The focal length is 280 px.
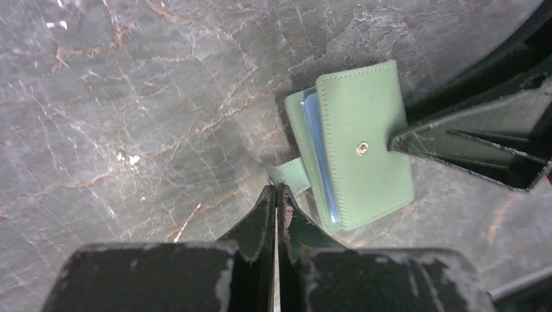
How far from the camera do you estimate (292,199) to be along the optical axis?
11.9 centimetres

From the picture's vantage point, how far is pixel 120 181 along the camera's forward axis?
0.555 feet

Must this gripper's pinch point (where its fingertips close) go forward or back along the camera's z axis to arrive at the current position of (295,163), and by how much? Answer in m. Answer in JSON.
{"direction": "forward", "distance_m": 0.041}

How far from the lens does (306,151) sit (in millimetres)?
184

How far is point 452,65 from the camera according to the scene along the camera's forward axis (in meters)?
0.223

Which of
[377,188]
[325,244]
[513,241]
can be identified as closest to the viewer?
[325,244]

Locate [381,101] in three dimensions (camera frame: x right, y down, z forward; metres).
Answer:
(0.066, -0.037, 0.184)

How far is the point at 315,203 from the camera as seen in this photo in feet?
0.684

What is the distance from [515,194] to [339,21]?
24.5 centimetres

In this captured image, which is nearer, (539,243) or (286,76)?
(286,76)

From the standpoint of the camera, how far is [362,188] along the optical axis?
19.1cm

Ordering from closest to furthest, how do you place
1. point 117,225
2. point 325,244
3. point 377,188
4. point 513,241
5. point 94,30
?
point 325,244
point 94,30
point 117,225
point 377,188
point 513,241

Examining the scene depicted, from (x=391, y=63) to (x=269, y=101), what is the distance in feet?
0.274

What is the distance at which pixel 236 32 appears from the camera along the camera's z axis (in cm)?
17.2

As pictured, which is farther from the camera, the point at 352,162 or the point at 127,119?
the point at 352,162

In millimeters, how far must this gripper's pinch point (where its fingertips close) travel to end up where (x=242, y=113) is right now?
62

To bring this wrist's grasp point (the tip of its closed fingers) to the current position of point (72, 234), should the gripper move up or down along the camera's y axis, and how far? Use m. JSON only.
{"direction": "down", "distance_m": 0.028}

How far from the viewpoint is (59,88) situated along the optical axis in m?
0.151

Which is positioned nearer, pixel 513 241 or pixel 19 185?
pixel 19 185

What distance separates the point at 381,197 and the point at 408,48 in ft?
0.369

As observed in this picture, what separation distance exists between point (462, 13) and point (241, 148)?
0.656 feet

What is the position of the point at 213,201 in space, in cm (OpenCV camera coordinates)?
(-4.5, 3.0, 18.8)

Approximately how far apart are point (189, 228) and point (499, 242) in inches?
11.76

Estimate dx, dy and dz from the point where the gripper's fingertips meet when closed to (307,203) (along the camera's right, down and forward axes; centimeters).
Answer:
(2.2, 1.7, 6.3)

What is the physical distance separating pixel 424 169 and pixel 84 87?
247 millimetres

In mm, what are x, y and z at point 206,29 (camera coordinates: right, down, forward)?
(-44, -76, 167)

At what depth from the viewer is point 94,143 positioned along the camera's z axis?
0.530ft
